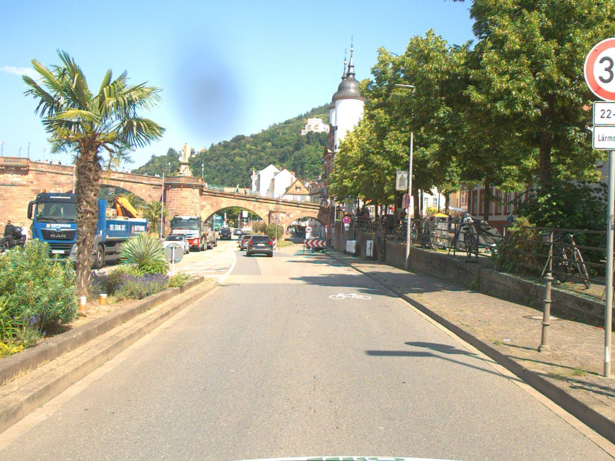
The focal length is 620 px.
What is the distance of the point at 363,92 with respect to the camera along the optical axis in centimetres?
2994

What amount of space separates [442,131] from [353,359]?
10720 millimetres

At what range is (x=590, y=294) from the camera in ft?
34.6

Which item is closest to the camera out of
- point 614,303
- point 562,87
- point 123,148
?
point 614,303

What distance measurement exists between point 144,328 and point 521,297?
7874 mm

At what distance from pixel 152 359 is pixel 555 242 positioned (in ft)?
27.6

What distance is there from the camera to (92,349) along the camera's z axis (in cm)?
719

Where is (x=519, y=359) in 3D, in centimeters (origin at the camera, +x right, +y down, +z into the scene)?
(239, 139, 694)

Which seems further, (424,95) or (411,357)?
(424,95)

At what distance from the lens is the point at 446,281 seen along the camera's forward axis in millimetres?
18548

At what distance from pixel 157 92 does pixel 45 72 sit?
5.68ft

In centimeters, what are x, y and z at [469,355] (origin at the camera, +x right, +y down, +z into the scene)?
(202, 149, 772)

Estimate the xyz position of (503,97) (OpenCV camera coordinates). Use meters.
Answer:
(4.57, -2.96, 14.33)

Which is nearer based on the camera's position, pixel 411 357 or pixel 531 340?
pixel 411 357

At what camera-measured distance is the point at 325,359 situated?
731cm

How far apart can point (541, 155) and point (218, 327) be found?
905 cm

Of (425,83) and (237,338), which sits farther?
(425,83)

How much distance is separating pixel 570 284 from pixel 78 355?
9.28 meters

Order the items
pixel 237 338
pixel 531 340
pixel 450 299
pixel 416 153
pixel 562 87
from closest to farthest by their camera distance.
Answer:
pixel 531 340, pixel 237 338, pixel 562 87, pixel 450 299, pixel 416 153

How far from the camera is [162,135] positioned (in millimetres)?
10744

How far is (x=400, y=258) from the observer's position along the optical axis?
92.3ft

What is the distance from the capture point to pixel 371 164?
106 feet

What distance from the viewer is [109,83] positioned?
395 inches
